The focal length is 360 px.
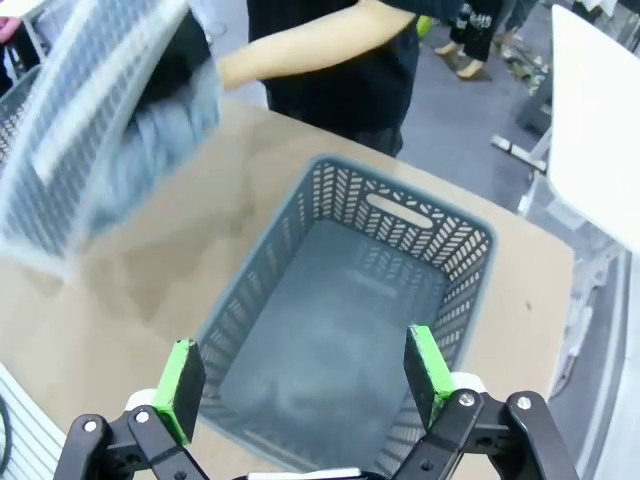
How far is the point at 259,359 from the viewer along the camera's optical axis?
16.31 inches

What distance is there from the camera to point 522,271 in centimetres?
48.0

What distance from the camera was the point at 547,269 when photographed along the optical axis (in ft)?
1.59

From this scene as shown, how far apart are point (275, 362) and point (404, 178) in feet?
1.07

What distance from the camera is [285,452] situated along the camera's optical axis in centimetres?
31.1

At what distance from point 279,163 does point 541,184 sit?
151.8 centimetres

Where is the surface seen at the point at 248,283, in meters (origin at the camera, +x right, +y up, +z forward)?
(-0.071, -0.035, 0.357)

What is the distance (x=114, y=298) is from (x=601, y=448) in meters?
1.79

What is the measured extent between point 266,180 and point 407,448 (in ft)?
1.32

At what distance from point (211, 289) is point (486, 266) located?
12.98 inches

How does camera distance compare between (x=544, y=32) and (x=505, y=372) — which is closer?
(x=505, y=372)

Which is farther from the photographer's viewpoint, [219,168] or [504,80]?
[504,80]

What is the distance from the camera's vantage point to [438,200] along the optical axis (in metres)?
0.38

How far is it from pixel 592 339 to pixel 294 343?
1.60m

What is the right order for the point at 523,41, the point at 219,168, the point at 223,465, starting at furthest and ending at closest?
1. the point at 523,41
2. the point at 219,168
3. the point at 223,465

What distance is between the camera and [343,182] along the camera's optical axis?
42.0 cm

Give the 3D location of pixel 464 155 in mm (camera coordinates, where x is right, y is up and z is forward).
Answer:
(744, 478, 1727)

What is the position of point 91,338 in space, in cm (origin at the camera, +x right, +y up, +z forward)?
(-30.8, -12.1, 41.4)

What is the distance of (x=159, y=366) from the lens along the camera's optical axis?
0.41 m

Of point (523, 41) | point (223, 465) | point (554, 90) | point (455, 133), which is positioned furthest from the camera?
point (523, 41)

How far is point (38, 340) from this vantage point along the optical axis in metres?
0.40

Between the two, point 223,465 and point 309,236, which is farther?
point 309,236

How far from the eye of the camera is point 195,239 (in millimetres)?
484
